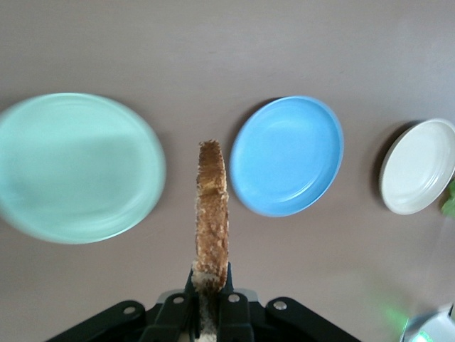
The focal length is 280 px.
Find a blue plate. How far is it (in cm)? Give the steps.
Location: (286, 156)
Edge pixels: (241, 201), (331, 110)
Size in pixels = √((331 − 241)² + (201 − 110)²) = 128 px
Physical size ≈ 20.3 cm
Depth = focal length × physical size / size in pixels = 280 × 20.3 / 128 = 44.4 cm
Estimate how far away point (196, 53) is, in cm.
36.9
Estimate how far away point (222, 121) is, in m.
0.411
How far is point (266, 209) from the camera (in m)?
0.463
